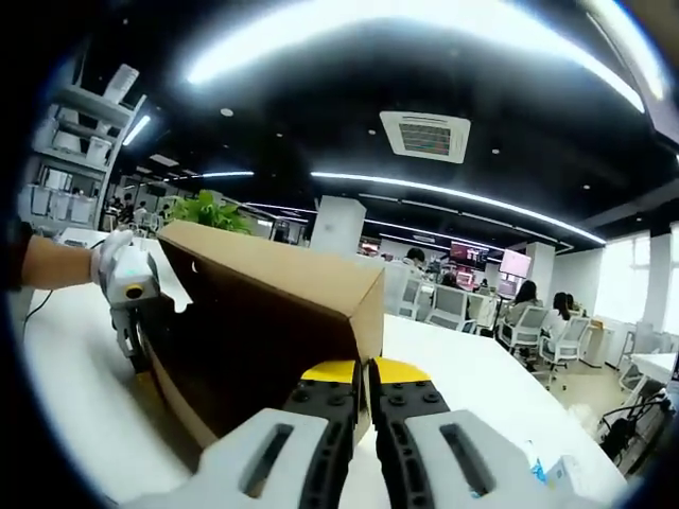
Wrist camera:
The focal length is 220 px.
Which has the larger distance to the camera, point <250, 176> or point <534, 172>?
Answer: Point <250, 176>
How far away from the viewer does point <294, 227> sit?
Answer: 5.10 m
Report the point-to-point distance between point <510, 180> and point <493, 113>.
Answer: 1.39 m
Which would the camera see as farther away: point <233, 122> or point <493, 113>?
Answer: Point <233, 122>
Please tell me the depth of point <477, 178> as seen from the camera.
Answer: 2.87 m
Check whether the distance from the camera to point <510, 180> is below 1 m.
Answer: No
